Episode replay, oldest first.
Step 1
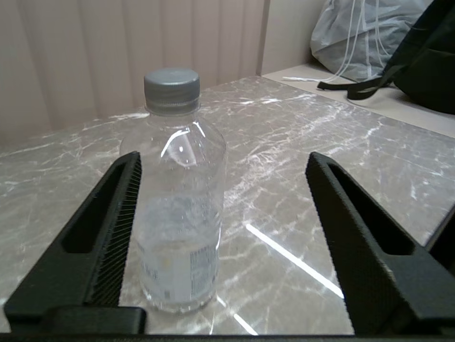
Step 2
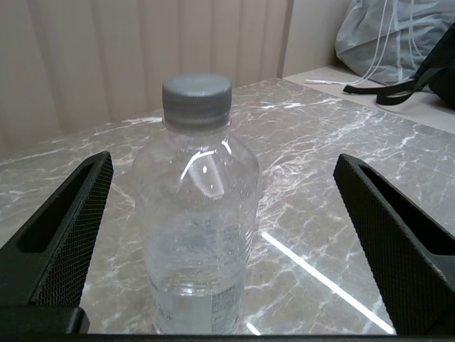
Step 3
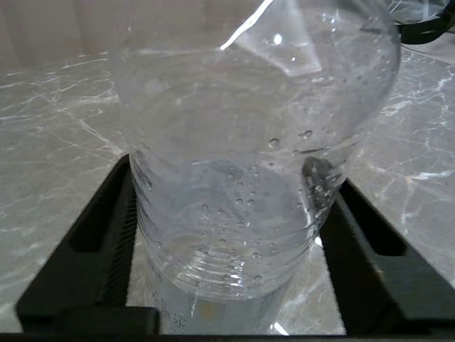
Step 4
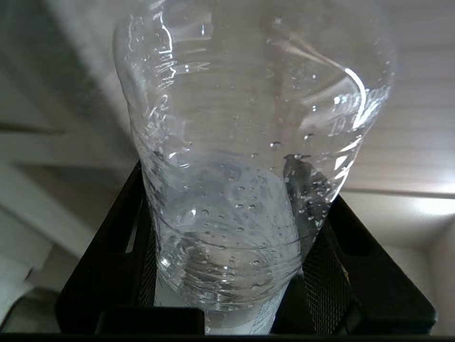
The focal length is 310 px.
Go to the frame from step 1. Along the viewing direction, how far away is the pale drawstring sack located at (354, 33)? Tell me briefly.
I'd say 29.4 inches.

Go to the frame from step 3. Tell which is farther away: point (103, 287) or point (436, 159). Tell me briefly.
That would be point (436, 159).

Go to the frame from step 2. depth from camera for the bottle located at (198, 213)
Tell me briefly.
I'd say 5.4 inches.

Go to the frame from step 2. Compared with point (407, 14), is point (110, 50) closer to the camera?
yes

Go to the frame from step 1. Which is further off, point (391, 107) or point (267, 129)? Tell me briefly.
It would be point (391, 107).

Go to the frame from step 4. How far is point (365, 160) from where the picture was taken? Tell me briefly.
Maybe 34.6 inches.

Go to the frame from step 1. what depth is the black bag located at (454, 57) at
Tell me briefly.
Roughly 22.6 inches.

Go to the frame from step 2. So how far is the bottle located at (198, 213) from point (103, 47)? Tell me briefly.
It's about 15.8 inches.

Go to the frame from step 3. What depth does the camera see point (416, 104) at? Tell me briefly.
It's about 14.4 inches away.

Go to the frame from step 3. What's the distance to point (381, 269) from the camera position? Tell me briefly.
Maybe 3.0 inches.

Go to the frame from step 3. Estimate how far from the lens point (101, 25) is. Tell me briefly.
Close to 15.3 inches.

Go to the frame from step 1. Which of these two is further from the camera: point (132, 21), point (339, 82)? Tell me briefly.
Point (339, 82) is the more distant one.

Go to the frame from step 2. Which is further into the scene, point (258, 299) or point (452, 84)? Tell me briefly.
I think point (452, 84).

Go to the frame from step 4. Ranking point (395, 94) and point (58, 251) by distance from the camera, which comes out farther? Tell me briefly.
That would be point (58, 251).

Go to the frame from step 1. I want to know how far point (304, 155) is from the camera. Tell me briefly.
The depth is 18.0 inches.

